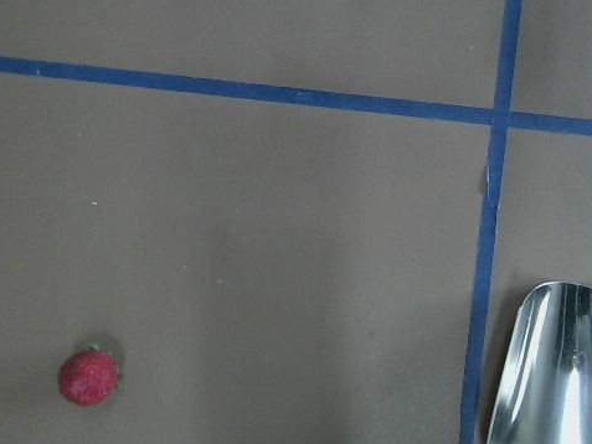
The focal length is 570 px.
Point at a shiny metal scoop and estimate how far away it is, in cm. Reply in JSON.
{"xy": [576, 395], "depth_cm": 32.7}
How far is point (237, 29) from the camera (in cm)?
35.2
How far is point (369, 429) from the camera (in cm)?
34.4
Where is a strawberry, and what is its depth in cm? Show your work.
Location: (89, 372)
Opposite edges: (75, 355), (100, 401)
Span in the image = √((100 - 75)² + (401 - 355)²) = 52 px
Actual span ≈ 3.0 cm
Depth = focal length · actual span / span in the image = 570 · 3.0 / 52 = 32.9 cm
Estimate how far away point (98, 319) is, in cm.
35.1
